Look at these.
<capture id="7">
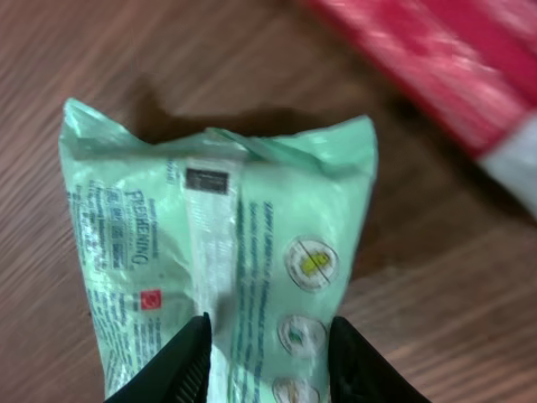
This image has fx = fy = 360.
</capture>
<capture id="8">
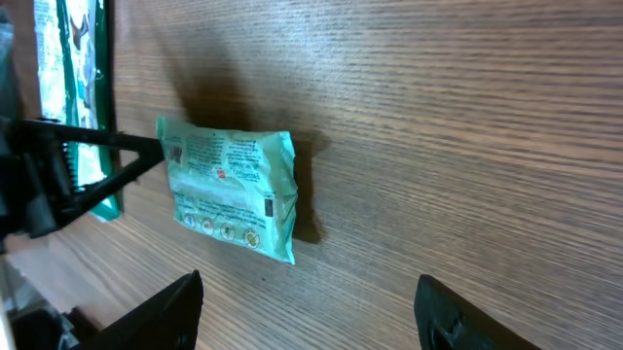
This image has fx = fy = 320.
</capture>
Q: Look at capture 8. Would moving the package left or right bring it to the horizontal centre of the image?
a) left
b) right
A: b) right
